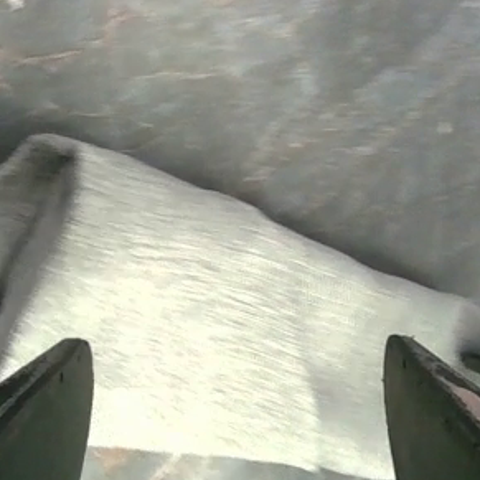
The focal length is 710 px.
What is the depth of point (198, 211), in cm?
19.6
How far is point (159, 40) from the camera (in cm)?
19.1
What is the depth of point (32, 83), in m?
0.173
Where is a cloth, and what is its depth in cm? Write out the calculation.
Location: (235, 319)
Opposite edges: (170, 450), (255, 209)
Apparent size = sqrt((255 - 170)**2 + (450 - 209)**2) = 256 px
Actual size ~ 7.9 cm
Depth = focal length * actual size / apparent size = 710 * 7.9 / 256 = 21.9 cm
